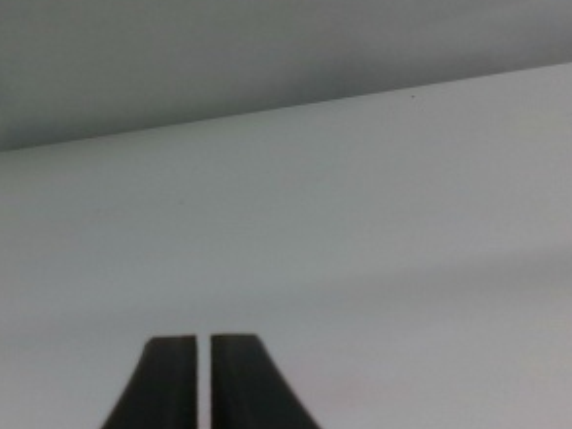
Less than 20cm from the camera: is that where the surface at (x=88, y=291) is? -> Nope.
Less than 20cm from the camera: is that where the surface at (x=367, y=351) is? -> Nope.
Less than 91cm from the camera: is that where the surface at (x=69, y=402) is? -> Yep.
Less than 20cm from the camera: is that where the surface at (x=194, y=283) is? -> Nope.
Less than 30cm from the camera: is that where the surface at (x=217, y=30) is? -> Nope.
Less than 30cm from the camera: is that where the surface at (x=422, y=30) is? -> Nope.
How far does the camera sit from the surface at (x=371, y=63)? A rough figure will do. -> 61cm.
